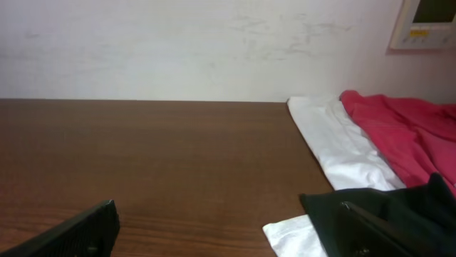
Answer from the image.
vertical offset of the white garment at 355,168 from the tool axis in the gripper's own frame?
0.139 metres down

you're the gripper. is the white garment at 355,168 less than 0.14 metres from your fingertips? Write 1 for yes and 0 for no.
0

